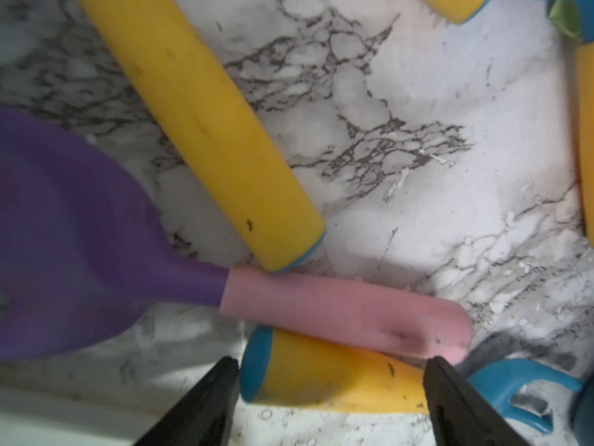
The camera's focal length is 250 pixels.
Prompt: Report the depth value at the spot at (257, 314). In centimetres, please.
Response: 8.2 centimetres

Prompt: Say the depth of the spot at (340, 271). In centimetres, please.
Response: 10.4 centimetres

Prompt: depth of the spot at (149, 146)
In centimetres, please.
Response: 8.4 centimetres

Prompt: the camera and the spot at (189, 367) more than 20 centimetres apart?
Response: no

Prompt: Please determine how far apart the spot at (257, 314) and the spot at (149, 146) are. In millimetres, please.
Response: 60 millimetres

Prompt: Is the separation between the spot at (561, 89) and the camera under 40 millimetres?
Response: no

